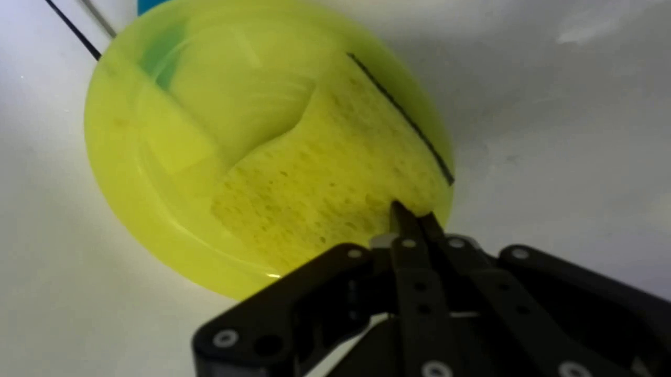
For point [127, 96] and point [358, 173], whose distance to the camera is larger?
point [127, 96]
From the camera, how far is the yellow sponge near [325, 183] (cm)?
17.0cm
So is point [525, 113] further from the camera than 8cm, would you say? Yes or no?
yes
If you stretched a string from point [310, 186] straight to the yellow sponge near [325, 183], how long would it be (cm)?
0.7cm
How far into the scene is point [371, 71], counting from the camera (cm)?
17.0cm
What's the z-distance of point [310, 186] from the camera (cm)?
17.2cm
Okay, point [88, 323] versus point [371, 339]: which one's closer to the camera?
point [371, 339]
